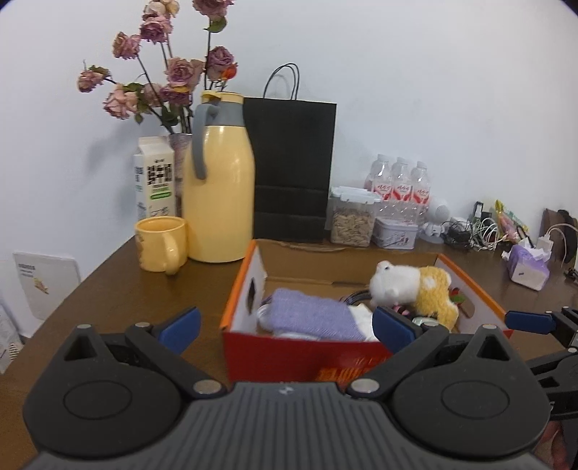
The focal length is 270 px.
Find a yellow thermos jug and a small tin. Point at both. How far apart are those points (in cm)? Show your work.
Yellow thermos jug: at (217, 188), depth ≈ 45.3 cm
Small tin: at (396, 235), depth ≈ 63.9 cm
Gap across the image ≈ 40.2 cm
Depth gap = 63.9 − 45.3 = 18.6 cm
Total distance = √(gap across the image² + depth gap²) = √(40.2² + 18.6²) = 44.3 cm
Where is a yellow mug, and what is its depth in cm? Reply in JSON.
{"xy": [161, 244], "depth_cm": 42.0}
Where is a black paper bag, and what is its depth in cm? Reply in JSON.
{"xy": [293, 170], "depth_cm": 59.7}
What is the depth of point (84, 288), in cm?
35.7
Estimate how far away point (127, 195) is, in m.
0.690
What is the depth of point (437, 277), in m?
0.327
